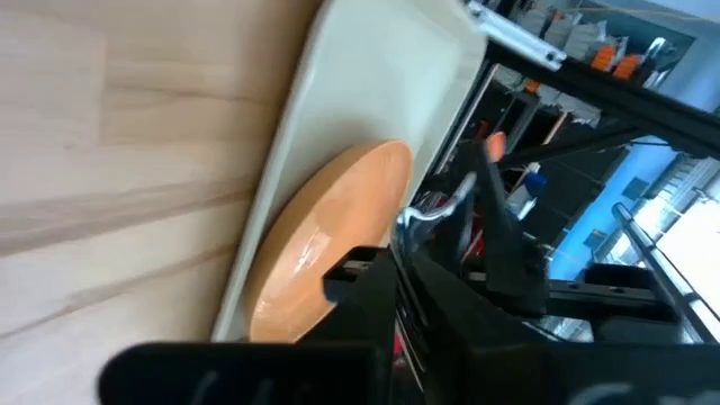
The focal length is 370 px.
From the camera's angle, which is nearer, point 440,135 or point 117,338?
point 117,338

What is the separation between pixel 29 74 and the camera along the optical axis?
114 mm

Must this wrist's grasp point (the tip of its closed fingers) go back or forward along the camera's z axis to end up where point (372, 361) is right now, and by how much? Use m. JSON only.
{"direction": "back", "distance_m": 0.075}

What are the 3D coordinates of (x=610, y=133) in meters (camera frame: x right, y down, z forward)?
(0.288, -0.082, 0.421)

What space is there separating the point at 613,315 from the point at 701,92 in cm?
442.4

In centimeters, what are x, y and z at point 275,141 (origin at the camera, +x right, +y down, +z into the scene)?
(-5.2, -3.7, 21.4)

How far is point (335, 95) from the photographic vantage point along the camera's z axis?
26.2 cm

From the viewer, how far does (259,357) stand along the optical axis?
0.114 ft

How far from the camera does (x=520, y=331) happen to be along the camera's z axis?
0.200ft

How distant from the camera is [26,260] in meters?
0.144

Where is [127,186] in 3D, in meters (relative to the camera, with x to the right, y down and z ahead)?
(-0.107, -0.008, 0.163)

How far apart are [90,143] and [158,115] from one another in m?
0.028

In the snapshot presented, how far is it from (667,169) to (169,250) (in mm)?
4326

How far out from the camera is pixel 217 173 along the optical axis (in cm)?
20.7

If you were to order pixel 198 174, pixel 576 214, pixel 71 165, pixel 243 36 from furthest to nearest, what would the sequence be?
pixel 576 214
pixel 198 174
pixel 243 36
pixel 71 165

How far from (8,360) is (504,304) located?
23.6 centimetres

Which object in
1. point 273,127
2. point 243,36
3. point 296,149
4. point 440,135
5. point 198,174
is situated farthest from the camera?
point 440,135

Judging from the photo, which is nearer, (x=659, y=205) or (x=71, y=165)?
(x=71, y=165)

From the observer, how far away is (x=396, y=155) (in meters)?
0.363

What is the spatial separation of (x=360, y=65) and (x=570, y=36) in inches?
76.34

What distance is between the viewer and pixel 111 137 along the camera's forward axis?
0.478ft

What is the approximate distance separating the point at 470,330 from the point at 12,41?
0.147 meters

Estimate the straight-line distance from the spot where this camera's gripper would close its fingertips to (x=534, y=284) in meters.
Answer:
0.109

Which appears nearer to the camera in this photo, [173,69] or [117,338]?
[173,69]

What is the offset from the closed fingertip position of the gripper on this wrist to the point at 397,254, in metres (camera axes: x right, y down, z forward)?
(-0.001, -0.004, -0.007)

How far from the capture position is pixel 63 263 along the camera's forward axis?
158 millimetres

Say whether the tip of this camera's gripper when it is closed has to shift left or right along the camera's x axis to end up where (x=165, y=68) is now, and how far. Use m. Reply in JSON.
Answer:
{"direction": "left", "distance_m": 0.092}
